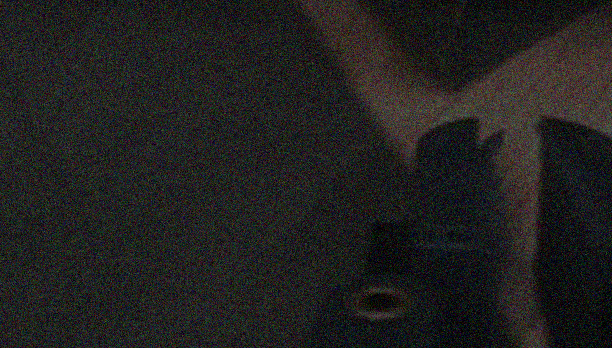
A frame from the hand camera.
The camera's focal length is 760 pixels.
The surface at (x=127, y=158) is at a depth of 102mm.
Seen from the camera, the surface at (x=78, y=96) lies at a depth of 106mm.
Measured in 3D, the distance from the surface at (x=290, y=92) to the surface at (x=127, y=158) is 24mm.
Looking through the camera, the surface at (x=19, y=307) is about 95mm away.
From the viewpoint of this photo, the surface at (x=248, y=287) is 94mm away.
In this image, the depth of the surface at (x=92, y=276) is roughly 95mm.
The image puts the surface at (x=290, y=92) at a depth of 109mm.
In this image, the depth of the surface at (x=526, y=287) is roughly 95mm.
